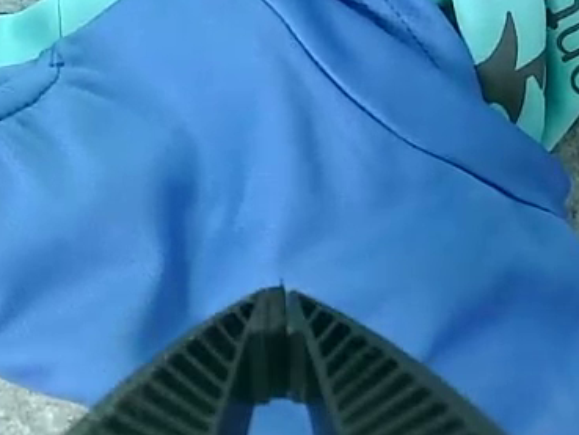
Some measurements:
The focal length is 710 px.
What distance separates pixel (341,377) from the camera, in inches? 4.2
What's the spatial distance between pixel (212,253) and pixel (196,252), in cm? 0.4
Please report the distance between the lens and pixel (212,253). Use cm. 18.0
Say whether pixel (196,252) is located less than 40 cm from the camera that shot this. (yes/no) Yes
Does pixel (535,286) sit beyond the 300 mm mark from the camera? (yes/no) No
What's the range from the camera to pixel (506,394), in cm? 17.9
